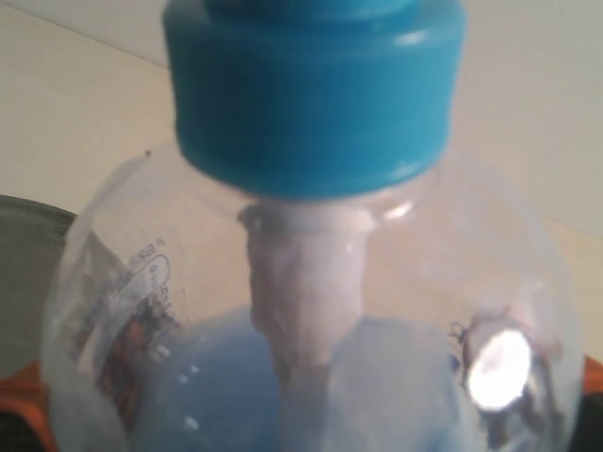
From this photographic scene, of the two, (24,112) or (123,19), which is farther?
(123,19)

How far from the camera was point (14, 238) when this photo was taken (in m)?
0.275

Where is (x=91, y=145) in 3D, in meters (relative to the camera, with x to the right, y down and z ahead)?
(-0.169, -0.050, 0.379)

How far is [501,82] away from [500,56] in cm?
2.3

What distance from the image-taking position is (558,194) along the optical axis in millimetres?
453

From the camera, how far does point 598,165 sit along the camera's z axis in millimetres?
426

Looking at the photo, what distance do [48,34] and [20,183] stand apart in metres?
0.247

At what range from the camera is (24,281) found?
0.857 feet

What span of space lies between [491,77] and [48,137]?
0.373 m

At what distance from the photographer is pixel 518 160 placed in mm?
443

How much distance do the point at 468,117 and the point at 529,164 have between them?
7.5cm

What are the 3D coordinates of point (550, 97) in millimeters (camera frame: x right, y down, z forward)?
(216, -94, 404)

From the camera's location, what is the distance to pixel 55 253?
273 mm

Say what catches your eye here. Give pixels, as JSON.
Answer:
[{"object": "soap", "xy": [405, 378]}]

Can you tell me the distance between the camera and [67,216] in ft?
1.012

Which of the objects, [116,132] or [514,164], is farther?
[514,164]

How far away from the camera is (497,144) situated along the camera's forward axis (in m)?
0.440

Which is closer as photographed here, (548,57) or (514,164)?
(548,57)
